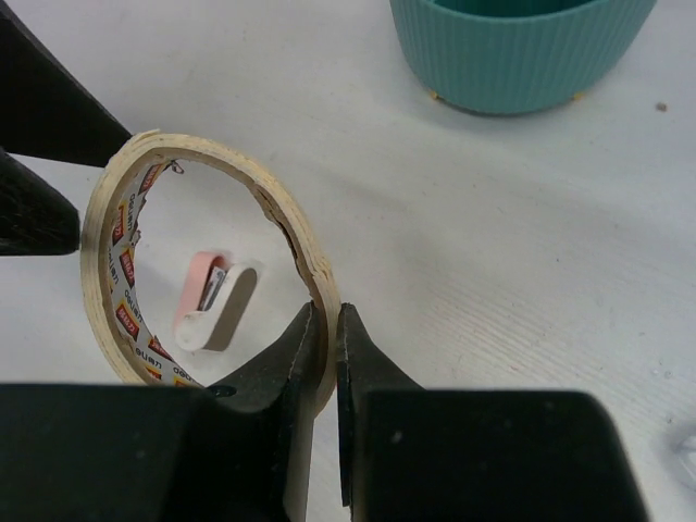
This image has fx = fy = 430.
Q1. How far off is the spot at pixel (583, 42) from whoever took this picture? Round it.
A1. Around 8 inches.

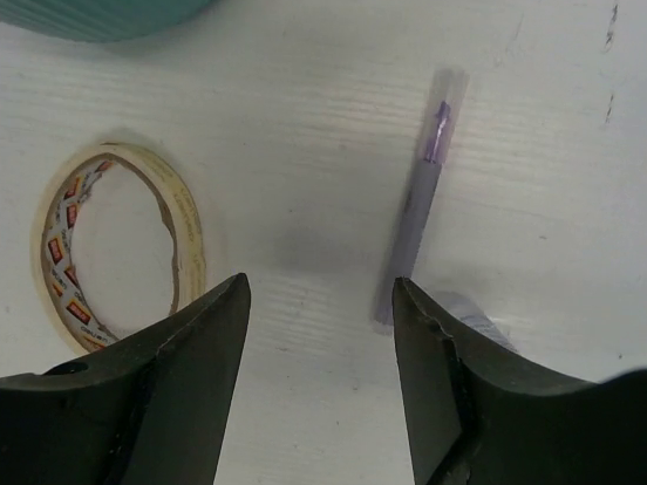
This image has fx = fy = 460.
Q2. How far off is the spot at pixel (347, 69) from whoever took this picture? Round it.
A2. Around 8 inches.

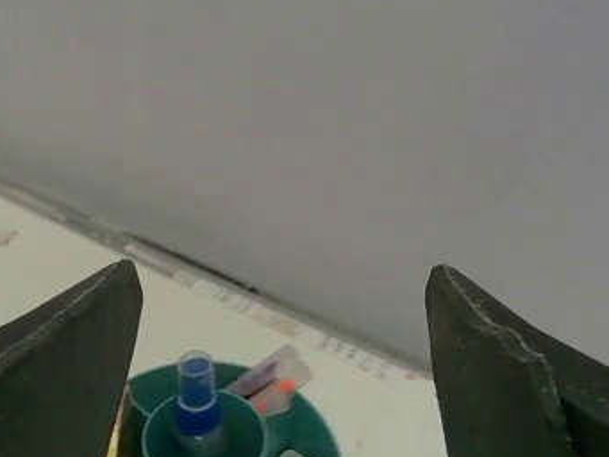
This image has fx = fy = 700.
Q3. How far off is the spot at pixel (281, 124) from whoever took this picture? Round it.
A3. Around 22 inches.

